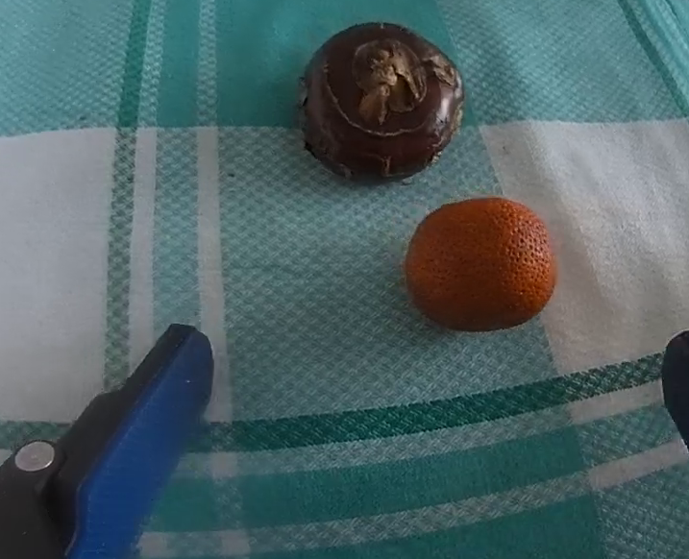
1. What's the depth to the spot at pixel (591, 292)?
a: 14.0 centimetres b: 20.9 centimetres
a
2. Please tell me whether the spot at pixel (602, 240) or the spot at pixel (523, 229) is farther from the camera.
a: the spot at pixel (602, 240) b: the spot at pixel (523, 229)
a
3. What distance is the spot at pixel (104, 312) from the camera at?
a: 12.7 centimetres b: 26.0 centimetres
a
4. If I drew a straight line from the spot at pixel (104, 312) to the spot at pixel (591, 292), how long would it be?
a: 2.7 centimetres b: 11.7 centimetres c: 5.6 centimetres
b
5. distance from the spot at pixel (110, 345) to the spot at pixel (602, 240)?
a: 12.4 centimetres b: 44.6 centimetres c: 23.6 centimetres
a
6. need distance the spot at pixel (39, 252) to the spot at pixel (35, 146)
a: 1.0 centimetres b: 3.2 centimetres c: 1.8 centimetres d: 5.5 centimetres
b
